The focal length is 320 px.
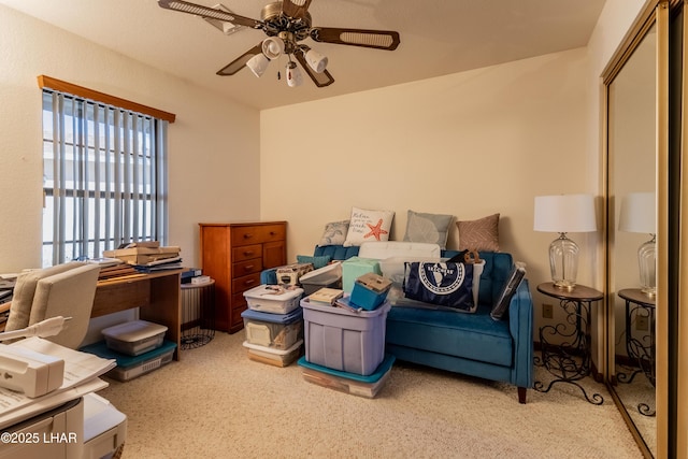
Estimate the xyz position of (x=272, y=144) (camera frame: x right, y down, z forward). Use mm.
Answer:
(-911, -1082, 4031)

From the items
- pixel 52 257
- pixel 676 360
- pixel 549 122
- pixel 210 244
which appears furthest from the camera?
pixel 210 244

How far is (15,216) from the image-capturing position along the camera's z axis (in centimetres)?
209

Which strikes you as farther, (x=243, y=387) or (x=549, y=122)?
(x=549, y=122)

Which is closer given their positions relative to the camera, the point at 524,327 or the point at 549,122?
the point at 524,327

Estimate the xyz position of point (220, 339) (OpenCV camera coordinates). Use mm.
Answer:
(-1165, 1037, 2994)

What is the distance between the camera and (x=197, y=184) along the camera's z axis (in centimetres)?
328

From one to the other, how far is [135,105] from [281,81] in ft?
4.30

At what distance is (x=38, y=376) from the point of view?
61 cm

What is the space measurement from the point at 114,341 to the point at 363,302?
6.18 feet

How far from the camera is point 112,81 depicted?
256cm

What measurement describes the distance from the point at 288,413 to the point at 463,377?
1255mm

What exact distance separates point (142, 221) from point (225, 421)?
194cm

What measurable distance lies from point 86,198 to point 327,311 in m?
2.04

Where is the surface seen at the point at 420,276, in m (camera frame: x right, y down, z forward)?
(0.57, 0.35, 2.36)

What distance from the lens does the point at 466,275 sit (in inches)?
88.9

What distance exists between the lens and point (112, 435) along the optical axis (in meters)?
0.84

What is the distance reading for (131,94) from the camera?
8.85 ft

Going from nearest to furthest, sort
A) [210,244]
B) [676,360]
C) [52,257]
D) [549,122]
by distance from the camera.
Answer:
[676,360]
[52,257]
[549,122]
[210,244]

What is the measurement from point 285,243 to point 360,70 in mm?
2121

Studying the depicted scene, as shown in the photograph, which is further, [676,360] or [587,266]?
[587,266]

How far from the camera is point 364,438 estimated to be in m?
1.65

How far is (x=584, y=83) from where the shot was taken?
2584mm
